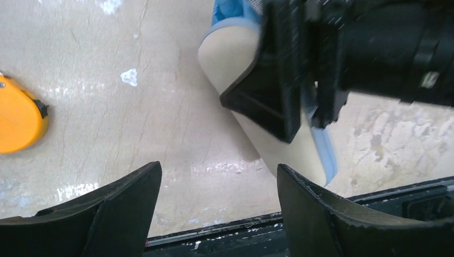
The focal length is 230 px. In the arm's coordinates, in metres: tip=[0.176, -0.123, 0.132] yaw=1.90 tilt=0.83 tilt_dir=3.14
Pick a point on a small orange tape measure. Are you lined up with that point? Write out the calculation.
Small orange tape measure: pixel (24, 117)
Going straight down, the gripper lands at: (185, 144)
Gap right in the picture: about -0.140 m
Gap up in the picture: about 0.030 m
Picture right, in the arm's axes = (cos(yaw), sin(yaw)) = (cos(1.90), sin(1.90)) = (-0.323, 0.946)
Picture up, in the arm's axes = (-sin(yaw), cos(yaw)) = (-0.946, -0.323)
Move = gap right * picture right + gap up * picture up = -0.140 * (-0.323, 0.946) + 0.030 * (-0.946, -0.323) = (0.017, -0.142) m
Target = tip + move = (0.176, -0.123) + (0.017, -0.142) = (0.193, -0.265) m
Distance to move = sqrt(0.017^2 + (-0.142)^2) = 0.143 m
Lined up (within 0.02 m)? 0.143 >= 0.02, so no
